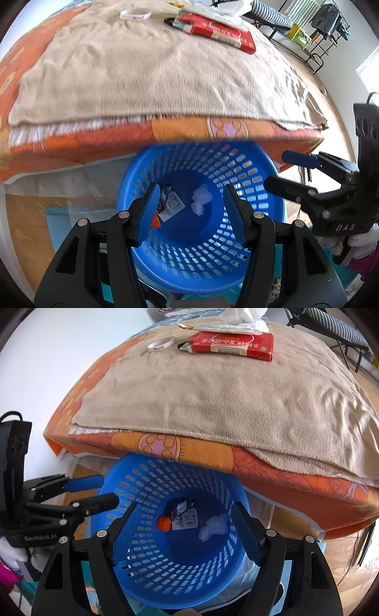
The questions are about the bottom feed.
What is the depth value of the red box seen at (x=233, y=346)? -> Roughly 0.16 m.
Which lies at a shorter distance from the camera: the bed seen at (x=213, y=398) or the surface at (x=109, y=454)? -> The bed seen at (x=213, y=398) is closer.
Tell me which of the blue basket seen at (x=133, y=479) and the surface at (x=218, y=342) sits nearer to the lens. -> Pretty sure it's the surface at (x=218, y=342).
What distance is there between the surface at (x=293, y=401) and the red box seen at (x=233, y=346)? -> Roughly 0.13 m.
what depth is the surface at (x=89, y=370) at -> The depth is 0.53 m.
